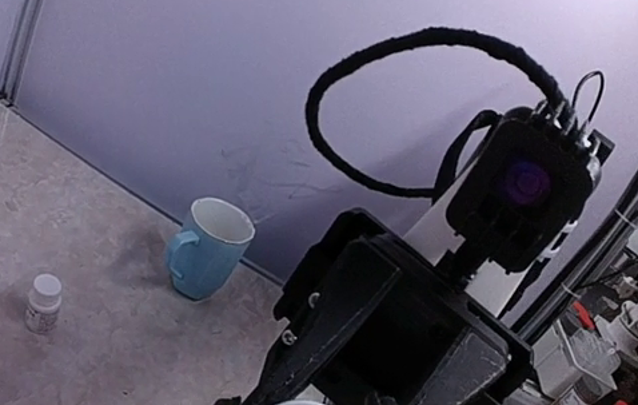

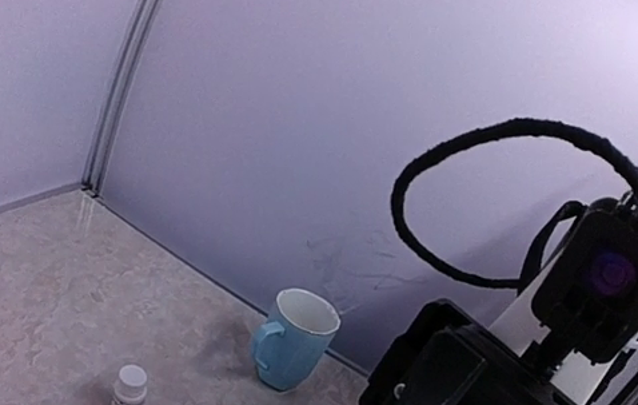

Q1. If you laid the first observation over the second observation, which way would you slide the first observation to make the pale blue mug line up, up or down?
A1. down

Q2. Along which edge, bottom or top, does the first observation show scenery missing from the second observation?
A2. bottom

